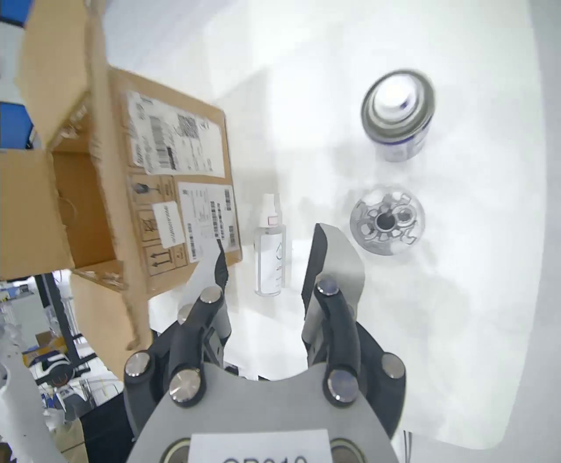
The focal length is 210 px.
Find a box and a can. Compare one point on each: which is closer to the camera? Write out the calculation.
Box: at (123, 193), depth ≈ 19.9 cm
Can: at (398, 106), depth ≈ 11.8 cm
Comparison: 11.8 < 19.9
Answer: can
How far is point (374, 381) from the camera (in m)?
0.06
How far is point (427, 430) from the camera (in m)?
0.23
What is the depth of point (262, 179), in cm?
31.6
